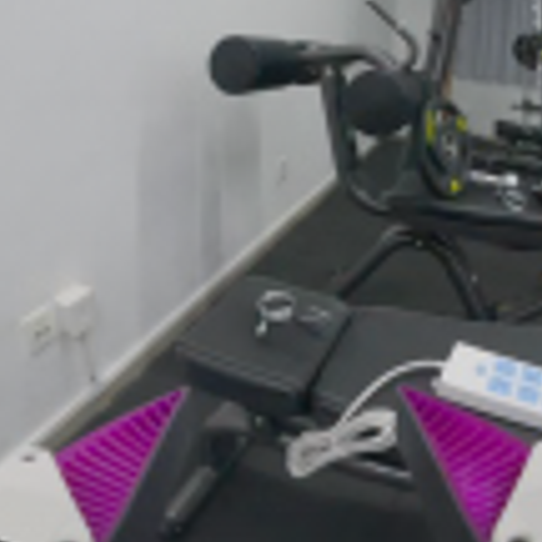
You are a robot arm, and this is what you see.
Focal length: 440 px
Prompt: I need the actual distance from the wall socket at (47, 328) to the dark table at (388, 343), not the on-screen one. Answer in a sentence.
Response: The dark table at (388, 343) lies at a distance from the wall socket at (47, 328) of about 2.5 ft.

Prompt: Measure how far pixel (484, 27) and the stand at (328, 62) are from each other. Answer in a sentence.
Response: Measured in 3D, the distance from pixel (484, 27) to the stand at (328, 62) is 12.3 ft.

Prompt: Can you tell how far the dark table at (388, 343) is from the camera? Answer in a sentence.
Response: From where the picture was taken, the dark table at (388, 343) is about 2.2 ft away.

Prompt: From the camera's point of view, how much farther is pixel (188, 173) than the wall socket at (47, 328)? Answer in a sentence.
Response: Depth-wise, pixel (188, 173) exceeds the wall socket at (47, 328) by 1.3 ft.

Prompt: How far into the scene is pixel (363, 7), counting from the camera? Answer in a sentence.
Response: The z-distance from the camera to pixel (363, 7) is 8.3 ft.

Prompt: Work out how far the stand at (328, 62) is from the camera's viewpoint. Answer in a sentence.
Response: Relative to the camera, the stand at (328, 62) sits at a depth of 3.5 ft.

